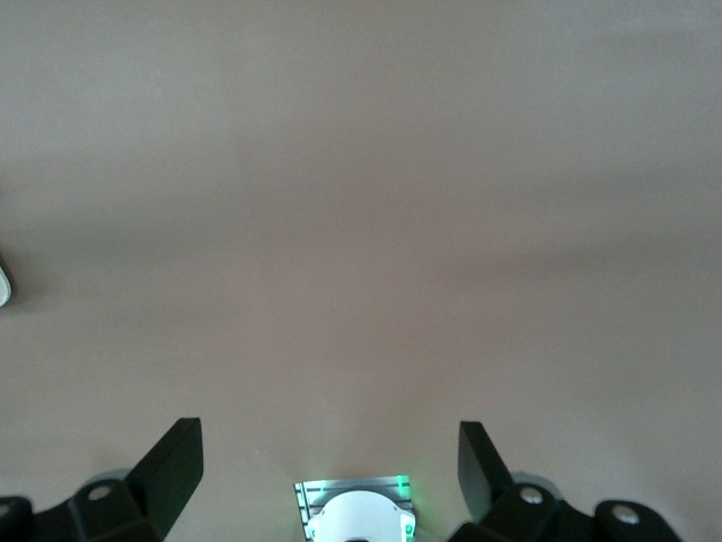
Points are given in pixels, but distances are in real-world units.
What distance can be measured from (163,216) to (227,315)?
0.534 ft

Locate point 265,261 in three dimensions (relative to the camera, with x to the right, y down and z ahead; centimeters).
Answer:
(-13.5, -1.6, 60.1)

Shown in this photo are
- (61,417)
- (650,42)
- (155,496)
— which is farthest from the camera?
(61,417)

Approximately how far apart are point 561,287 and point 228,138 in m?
0.486

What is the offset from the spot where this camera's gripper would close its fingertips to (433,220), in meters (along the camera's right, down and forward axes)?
(0.103, -0.128, 0.412)

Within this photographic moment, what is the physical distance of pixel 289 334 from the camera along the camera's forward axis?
641mm

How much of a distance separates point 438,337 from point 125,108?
50.9 centimetres

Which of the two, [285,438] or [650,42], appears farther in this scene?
[285,438]

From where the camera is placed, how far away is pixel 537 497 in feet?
0.336

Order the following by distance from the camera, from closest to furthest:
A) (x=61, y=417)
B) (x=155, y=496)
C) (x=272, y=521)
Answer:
(x=155, y=496)
(x=61, y=417)
(x=272, y=521)

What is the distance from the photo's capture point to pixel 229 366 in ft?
2.172

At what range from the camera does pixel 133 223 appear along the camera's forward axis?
586mm

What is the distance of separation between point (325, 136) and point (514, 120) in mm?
233

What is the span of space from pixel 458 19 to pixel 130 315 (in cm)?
58.8

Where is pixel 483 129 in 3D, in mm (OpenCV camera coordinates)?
(147, -176, 534)

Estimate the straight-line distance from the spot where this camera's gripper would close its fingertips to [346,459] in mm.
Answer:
610

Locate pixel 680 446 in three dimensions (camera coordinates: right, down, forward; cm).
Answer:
(51.0, 27.9, 69.5)

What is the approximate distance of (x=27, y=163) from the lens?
0.561 meters

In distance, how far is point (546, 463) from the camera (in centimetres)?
71.4

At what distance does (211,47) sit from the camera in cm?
50.9

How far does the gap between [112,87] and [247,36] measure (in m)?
0.179

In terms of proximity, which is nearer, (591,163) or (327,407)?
(591,163)

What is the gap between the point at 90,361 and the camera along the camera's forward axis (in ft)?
2.183

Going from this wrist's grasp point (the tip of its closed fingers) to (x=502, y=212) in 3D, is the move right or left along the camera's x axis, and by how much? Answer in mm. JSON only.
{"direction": "right", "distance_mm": 192}

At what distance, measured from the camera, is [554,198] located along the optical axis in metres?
0.561

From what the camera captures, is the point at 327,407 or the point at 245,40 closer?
the point at 245,40

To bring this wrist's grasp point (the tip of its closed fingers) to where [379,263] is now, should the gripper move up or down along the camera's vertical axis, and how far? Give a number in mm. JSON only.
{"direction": "up", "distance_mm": 72}
